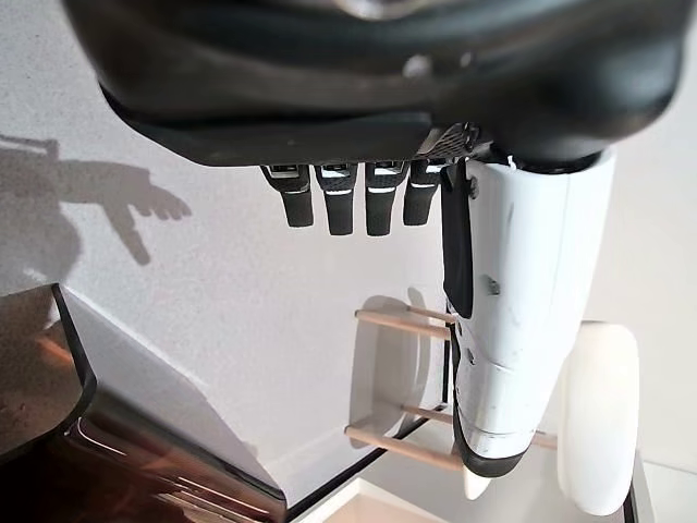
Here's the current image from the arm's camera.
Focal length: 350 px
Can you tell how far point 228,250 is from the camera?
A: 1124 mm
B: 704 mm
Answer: B
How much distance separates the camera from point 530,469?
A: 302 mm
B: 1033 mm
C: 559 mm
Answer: B
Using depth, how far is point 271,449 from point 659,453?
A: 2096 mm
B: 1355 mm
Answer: B
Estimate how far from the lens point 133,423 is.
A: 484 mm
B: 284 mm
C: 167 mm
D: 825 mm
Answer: B
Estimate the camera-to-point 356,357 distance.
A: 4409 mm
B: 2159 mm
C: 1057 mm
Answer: C
